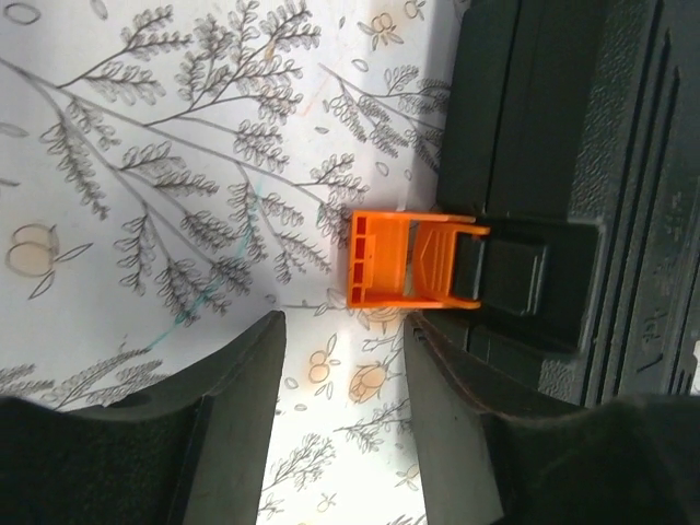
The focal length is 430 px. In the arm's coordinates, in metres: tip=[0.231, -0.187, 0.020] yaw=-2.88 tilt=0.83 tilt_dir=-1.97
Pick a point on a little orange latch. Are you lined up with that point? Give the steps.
Little orange latch: pixel (380, 234)
Where the gripper would land if lowered vertically: (322, 310)
Offset right in the image ≈ 0.023 m
Offset up in the image ≈ 0.028 m
Image right, in the arm's axes = (cos(yaw), sin(yaw)) = (cos(-2.88), sin(-2.88)) = (-0.966, -0.259)
Image up, in the arm's axes = (-sin(yaw), cos(yaw)) = (0.259, -0.966)
Move = offset right × image right + offset up × image up = 0.023 × (-0.966, -0.259) + 0.028 × (0.259, -0.966) = (-0.015, -0.033) m
Goal = tip + move = (0.231, -0.187) + (-0.015, -0.033) = (0.216, -0.220) m
Length of the move = √((-0.015)² + (-0.033)²) = 0.036 m
Lined up (within 0.02 m)? 0.036 ≥ 0.02, so no
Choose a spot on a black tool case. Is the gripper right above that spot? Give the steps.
Black tool case: pixel (572, 142)
Where the gripper would land if lowered vertically: (322, 310)
Offset right in the image ≈ 0.047 m
Offset up in the image ≈ 0.061 m
Image right, in the arm's axes = (cos(yaw), sin(yaw)) = (cos(-2.88), sin(-2.88)) = (-0.966, -0.259)
Image up, in the arm's axes = (-sin(yaw), cos(yaw)) = (0.259, -0.966)
Move = offset right × image right + offset up × image up = 0.047 × (-0.966, -0.259) + 0.061 × (0.259, -0.966) = (-0.030, -0.071) m
Goal = tip + move = (0.231, -0.187) + (-0.030, -0.071) = (0.201, -0.258) m
Length of the move = √((-0.030)² + (-0.071)²) = 0.077 m
Lined up (within 0.02 m)? 0.077 ≥ 0.02, so no
